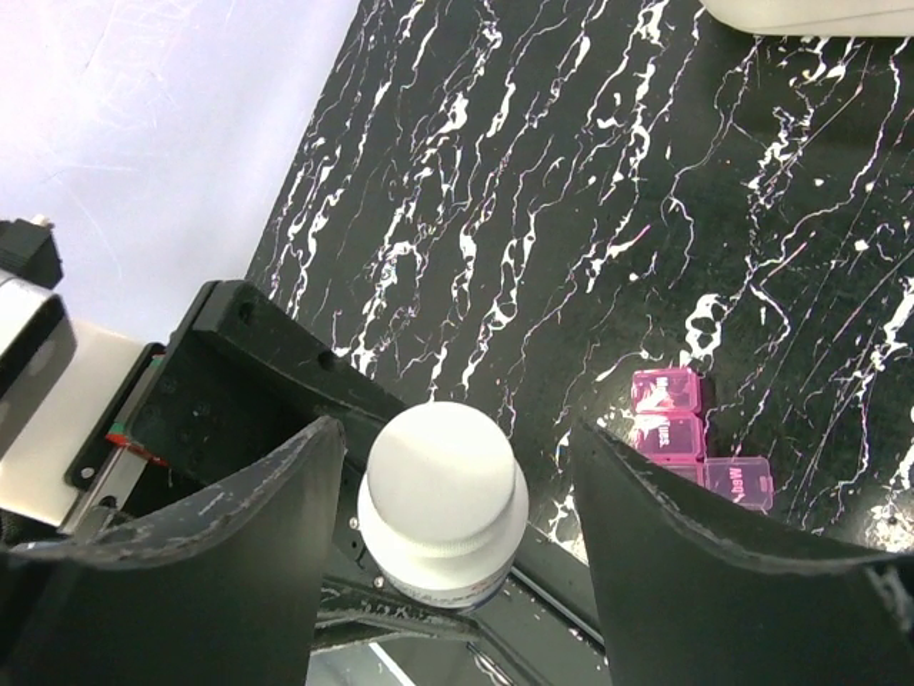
the depth at the white bottle @ (443, 492)?
[A] 31.0 centimeters
[B] 46.2 centimeters
[C] 20.8 centimeters
[D] 14.0 centimeters
[D]

Not the length, the width: how wide is the magenta pill box @ (671, 389)?
2.7 centimeters

Longest side of the magenta pill box @ (671, 389) — how long?
[A] 4.1 centimeters
[B] 2.6 centimeters
[A]

Depth estimate for the magenta pill box @ (671, 389), please.
[A] 51.0 centimeters
[B] 24.1 centimeters
[C] 35.1 centimeters
[C]

Please give distance of the magenta pill box @ (671, 389) from the white bottle @ (443, 492).
[A] 25.1 centimeters
[B] 14.4 centimeters
[C] 43.8 centimeters
[D] 8.3 centimeters
[A]

